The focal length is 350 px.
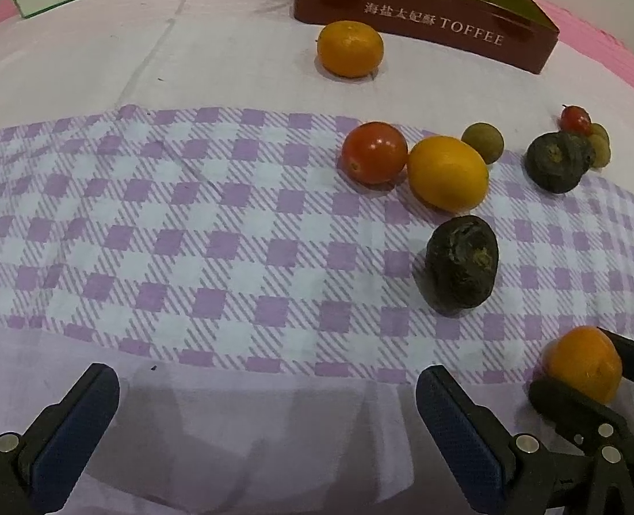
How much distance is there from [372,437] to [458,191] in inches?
4.09

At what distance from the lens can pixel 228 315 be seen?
0.131 m

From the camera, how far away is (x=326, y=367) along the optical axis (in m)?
0.127

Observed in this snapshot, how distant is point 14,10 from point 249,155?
1.598 ft

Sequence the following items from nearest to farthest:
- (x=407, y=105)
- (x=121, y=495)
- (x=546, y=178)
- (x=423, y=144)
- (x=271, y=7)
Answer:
1. (x=121, y=495)
2. (x=423, y=144)
3. (x=546, y=178)
4. (x=407, y=105)
5. (x=271, y=7)

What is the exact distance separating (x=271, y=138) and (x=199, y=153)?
0.037m

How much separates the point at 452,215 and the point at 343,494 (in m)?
0.129

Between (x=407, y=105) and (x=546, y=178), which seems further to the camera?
(x=407, y=105)

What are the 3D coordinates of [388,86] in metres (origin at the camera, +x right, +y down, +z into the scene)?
(0.048, -0.107, 0.202)

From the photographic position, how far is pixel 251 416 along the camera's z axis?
11.6 cm

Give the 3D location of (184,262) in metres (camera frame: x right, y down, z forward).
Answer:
(-0.054, 0.002, 0.139)

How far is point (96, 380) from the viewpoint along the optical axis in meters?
0.082

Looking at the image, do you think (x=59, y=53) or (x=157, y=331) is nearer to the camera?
(x=157, y=331)

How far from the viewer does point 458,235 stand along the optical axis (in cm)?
12.8

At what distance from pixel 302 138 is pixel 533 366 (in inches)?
6.29

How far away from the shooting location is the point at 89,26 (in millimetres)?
221

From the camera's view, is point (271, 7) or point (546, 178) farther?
point (271, 7)

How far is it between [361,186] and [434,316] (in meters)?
0.068

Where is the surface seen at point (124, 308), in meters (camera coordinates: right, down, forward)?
(-0.077, 0.021, 0.127)

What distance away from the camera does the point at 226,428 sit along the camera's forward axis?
0.113 m

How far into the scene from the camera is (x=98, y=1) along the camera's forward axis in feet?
0.806

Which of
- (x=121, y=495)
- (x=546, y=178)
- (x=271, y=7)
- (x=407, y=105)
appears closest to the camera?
(x=121, y=495)

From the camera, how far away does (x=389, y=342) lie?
0.441 ft
